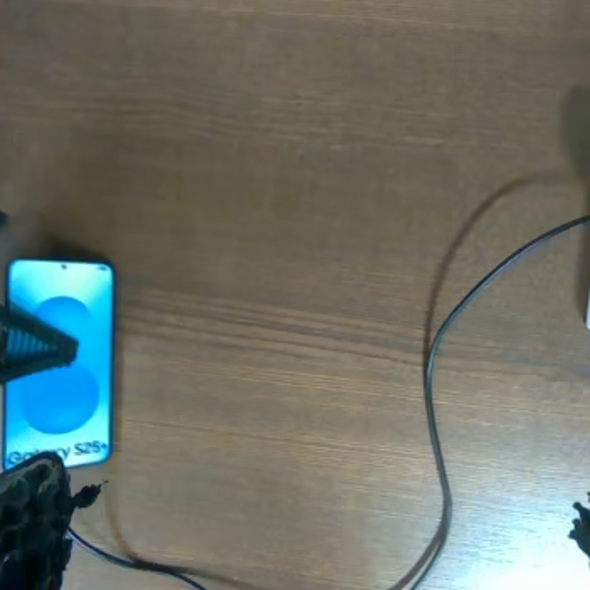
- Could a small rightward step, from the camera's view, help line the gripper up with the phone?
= no
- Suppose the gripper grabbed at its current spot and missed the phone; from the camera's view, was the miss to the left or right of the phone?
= right
